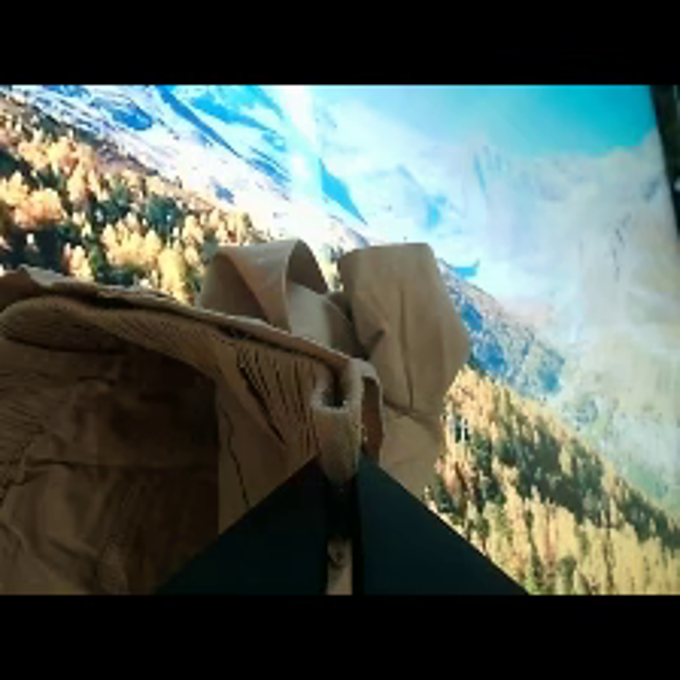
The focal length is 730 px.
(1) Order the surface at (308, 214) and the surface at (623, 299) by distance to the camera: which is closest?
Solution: surface at (308, 214)
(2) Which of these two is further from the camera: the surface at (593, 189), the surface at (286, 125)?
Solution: surface at (593, 189)
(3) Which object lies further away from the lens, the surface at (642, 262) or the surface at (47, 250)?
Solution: surface at (642, 262)
